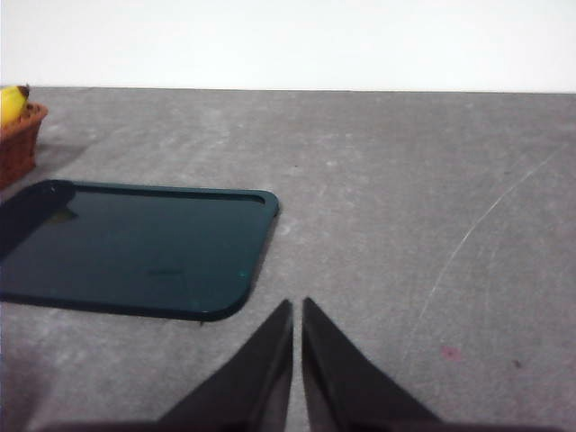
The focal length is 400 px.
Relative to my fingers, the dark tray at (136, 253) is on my left.
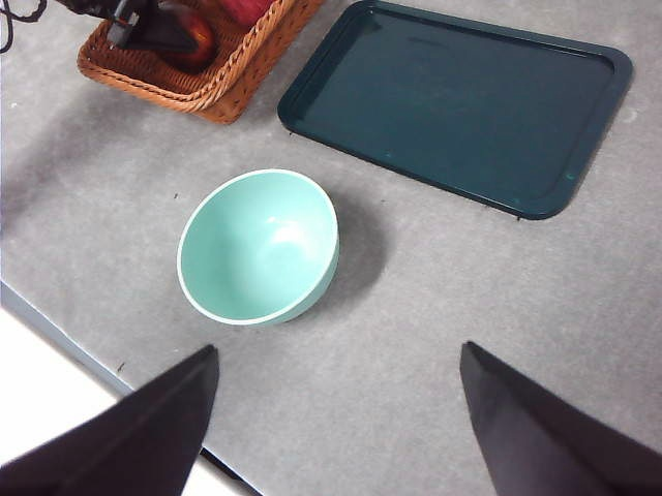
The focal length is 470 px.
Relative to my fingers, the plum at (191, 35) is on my left.
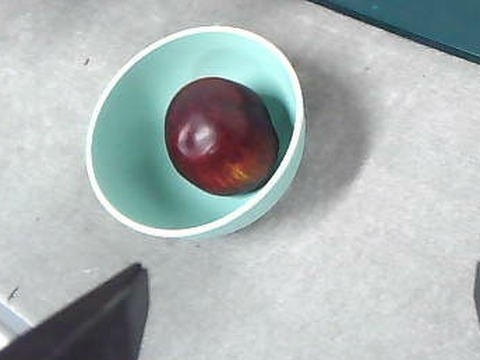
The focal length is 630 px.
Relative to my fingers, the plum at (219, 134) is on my left.
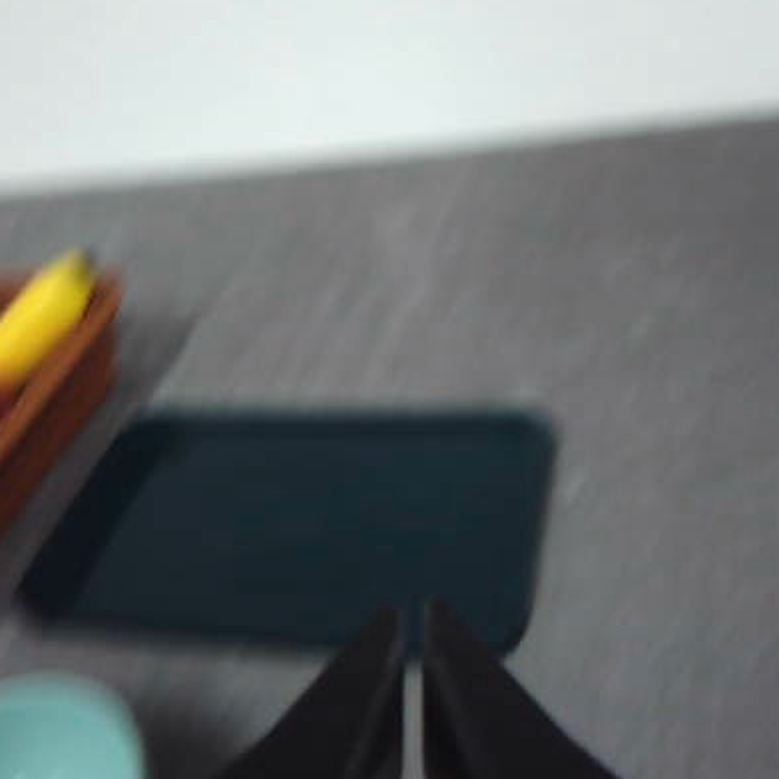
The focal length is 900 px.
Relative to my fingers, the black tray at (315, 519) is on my left.
